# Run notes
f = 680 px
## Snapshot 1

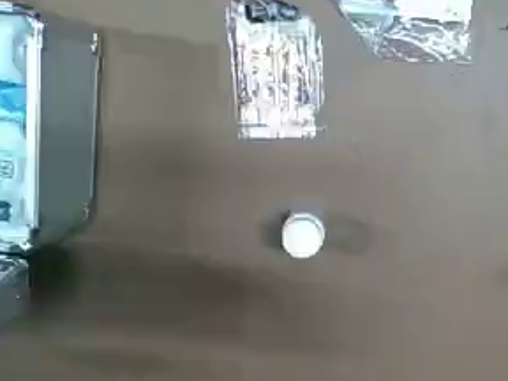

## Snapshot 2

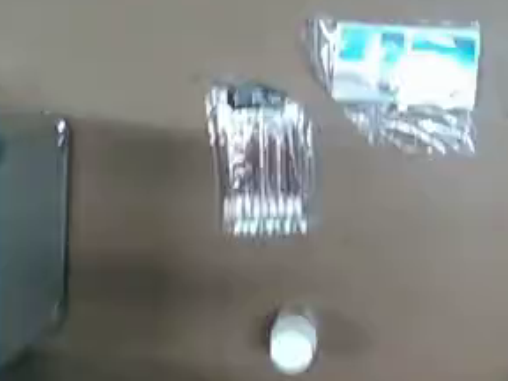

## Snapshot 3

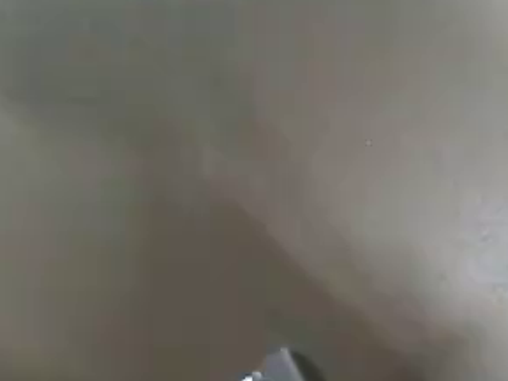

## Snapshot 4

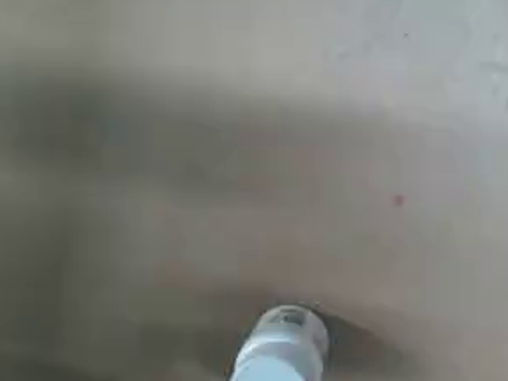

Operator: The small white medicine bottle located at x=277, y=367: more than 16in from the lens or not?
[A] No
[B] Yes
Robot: A
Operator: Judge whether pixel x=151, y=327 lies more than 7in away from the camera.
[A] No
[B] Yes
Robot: B
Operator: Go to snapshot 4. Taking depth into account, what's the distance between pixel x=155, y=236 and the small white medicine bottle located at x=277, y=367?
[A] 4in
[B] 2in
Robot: A
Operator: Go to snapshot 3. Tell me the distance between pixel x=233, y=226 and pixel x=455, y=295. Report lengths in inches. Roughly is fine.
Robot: 2in
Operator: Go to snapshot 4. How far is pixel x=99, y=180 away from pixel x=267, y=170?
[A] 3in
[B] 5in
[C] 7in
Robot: A
